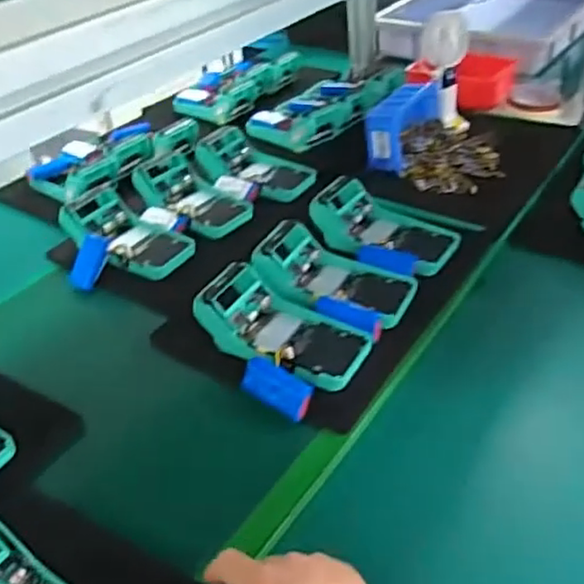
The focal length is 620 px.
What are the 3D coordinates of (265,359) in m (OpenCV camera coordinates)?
(-0.025, 0.064, 0.593)

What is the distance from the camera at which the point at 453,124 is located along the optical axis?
3.337 feet

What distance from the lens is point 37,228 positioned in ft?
2.722

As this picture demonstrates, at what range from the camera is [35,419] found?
582mm

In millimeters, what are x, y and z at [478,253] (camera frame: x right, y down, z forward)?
(226, -47, 755)

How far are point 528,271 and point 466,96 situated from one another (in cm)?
47.7

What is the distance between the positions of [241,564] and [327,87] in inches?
35.46

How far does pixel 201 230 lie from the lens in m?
0.824

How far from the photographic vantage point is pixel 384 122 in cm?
87.2

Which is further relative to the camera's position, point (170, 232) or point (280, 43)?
point (280, 43)

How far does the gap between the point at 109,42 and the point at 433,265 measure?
0.489 metres

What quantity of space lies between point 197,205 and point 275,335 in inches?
11.66

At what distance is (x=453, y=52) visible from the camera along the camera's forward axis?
945mm

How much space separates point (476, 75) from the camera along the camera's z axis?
107.6 centimetres

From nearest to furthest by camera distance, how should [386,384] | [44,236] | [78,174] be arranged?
[386,384] < [44,236] < [78,174]

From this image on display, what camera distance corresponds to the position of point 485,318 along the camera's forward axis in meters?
0.677

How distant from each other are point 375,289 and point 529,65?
2.527ft

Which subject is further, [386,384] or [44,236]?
[44,236]

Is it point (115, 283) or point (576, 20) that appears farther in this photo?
point (576, 20)

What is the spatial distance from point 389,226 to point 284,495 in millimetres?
379

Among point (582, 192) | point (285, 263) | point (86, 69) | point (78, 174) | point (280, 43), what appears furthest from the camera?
point (280, 43)

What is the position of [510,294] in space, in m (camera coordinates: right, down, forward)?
(0.249, 0.002, 0.709)

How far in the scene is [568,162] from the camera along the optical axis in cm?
86.1
